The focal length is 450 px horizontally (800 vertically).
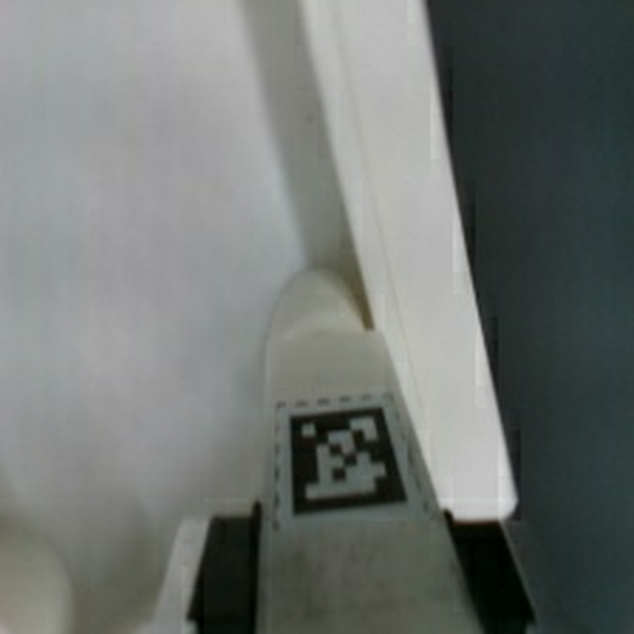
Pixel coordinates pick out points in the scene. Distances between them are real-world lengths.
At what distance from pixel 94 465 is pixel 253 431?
5.3 cm

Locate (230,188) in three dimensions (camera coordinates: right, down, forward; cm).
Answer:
(-2.8, -2.2, 13.9)

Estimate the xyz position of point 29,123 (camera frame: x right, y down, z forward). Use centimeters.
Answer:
(-8.5, -3.1, 13.0)

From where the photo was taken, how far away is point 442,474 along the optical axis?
135 millimetres

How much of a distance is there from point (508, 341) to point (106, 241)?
13.7 centimetres

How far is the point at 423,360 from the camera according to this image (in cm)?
12.8

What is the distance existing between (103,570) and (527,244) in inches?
6.37

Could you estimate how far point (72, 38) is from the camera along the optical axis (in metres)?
0.127

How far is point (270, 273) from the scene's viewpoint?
0.477 ft

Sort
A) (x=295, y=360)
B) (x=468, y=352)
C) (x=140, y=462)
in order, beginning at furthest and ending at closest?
(x=140, y=462)
(x=468, y=352)
(x=295, y=360)

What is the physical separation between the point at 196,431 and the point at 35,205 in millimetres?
62

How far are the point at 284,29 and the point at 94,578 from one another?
0.125 metres

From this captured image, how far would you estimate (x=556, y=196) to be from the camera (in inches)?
6.03

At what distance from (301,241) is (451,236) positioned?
0.048m

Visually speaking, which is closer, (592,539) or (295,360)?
(295,360)

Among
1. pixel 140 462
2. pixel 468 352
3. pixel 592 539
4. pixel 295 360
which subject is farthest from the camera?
pixel 592 539

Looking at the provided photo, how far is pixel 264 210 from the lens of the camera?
0.142 metres

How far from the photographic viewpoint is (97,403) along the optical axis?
0.148 metres

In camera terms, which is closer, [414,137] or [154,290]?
[414,137]

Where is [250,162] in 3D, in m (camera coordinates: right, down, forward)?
(-0.022, -0.026, 0.139)

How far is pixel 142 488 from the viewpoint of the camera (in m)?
0.155

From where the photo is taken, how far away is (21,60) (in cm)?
12.7

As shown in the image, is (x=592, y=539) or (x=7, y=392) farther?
(x=592, y=539)
